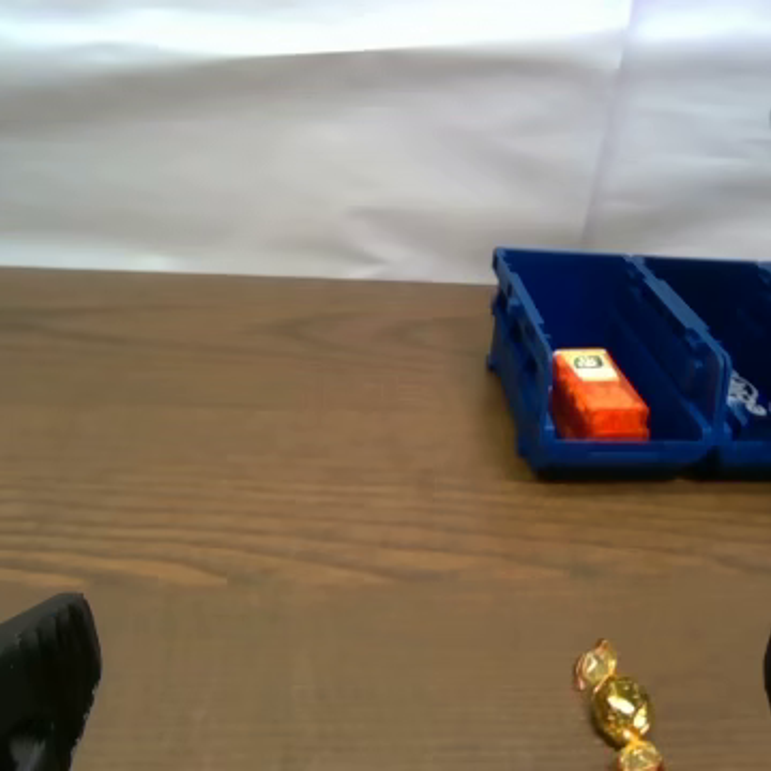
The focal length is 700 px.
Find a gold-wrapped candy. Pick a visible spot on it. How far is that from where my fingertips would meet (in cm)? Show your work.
Where the fingertips would meet: at (419, 644), depth ≈ 9.6 cm
Gold-wrapped candy: at (617, 703), depth ≈ 26.5 cm
Ahead = object depth − fingertip depth = 26.5 − 9.6 = 16.9 cm
Right of the fingertips ≈ 7.7 cm
Down from the fingertips ≈ 8.6 cm
Straight-line distance = √(ahead² + right² + down²) = √(16.9² + 7.7² + 8.6²) = 20.5 cm
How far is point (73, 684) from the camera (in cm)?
9.5
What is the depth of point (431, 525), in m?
0.36
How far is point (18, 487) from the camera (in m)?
0.36
